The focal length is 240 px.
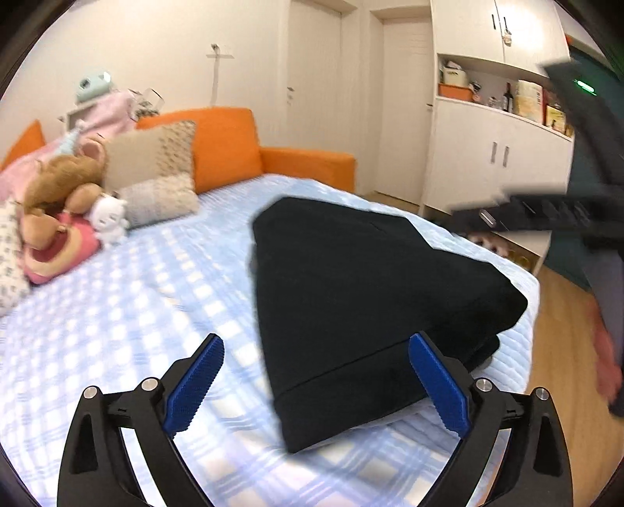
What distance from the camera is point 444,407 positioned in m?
0.073

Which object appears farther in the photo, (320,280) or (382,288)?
(320,280)

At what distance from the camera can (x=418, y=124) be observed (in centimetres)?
171.7

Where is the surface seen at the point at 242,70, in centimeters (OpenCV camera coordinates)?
(-42.2, -116.9, 101.0)

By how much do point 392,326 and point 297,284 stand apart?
9.7cm

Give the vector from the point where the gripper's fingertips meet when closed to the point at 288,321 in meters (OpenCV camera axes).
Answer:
(-0.021, 0.009, 0.066)

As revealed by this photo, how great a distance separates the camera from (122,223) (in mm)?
585

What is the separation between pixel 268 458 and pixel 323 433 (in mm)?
79

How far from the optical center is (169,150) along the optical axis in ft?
2.022

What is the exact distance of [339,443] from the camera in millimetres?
185

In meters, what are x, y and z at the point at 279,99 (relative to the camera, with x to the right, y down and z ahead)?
(-0.233, -1.121, 1.289)

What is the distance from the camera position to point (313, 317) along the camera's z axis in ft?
0.630

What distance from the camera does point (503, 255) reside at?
128.6 centimetres

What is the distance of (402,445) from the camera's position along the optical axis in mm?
178

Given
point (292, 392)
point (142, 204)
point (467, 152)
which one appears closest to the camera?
point (292, 392)

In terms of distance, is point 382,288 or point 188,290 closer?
point 382,288

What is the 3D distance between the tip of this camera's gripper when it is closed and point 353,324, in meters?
0.056

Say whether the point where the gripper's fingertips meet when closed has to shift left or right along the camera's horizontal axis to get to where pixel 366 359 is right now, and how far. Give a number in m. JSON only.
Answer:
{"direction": "right", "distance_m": 0.036}

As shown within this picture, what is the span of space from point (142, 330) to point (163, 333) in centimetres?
4.6

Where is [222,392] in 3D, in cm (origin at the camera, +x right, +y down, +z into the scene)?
(-10.1, 13.5, 22.6)

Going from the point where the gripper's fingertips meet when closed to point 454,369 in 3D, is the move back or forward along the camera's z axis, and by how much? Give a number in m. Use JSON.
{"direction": "back", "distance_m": 0.053}

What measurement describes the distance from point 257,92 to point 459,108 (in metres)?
1.271

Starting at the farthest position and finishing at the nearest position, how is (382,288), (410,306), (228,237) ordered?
(228,237) → (382,288) → (410,306)

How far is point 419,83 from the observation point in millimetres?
1497

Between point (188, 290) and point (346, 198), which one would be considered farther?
point (346, 198)

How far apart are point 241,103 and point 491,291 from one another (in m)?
1.497

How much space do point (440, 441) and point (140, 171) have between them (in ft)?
3.079
